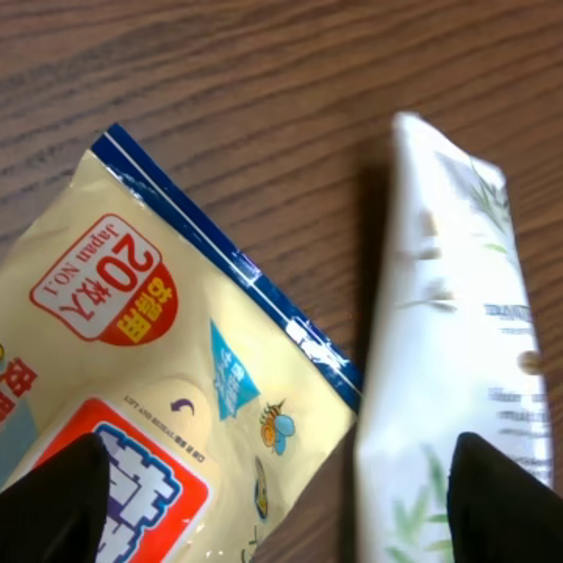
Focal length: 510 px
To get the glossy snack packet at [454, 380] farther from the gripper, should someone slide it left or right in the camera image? right
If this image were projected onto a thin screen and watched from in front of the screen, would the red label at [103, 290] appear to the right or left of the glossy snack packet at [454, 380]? left
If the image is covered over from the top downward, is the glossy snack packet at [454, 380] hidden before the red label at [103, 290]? no
